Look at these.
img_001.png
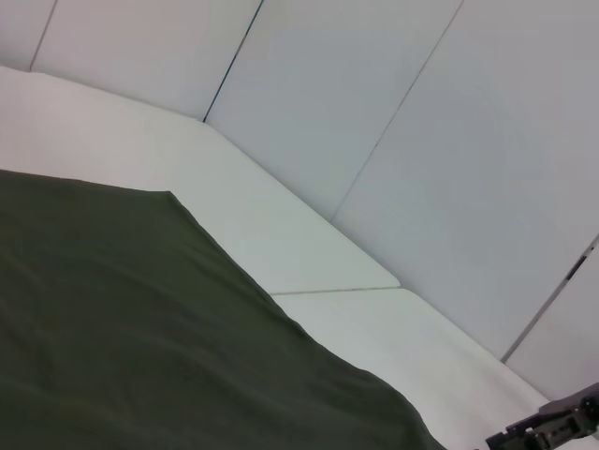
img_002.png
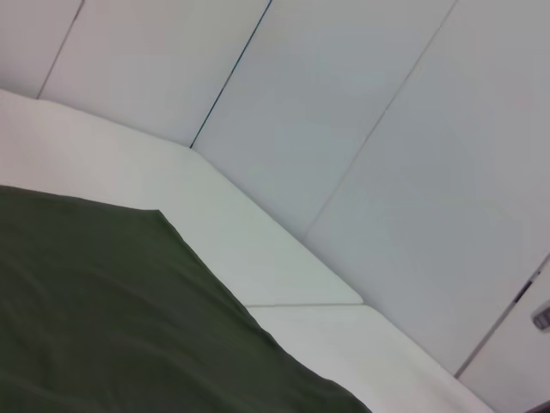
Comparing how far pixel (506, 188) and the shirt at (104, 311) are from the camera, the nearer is the shirt at (104, 311).
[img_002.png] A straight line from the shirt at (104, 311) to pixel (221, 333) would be 132 millimeters long.
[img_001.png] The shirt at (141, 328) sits 467 millimeters from the camera.
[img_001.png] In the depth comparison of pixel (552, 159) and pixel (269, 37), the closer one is pixel (552, 159).
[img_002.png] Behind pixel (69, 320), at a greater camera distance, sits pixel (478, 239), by 428 millimeters.
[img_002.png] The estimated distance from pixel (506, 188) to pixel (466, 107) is 157 millimeters.
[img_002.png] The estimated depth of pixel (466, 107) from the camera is 904 millimeters.
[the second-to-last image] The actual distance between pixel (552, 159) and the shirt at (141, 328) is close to 651 millimeters.
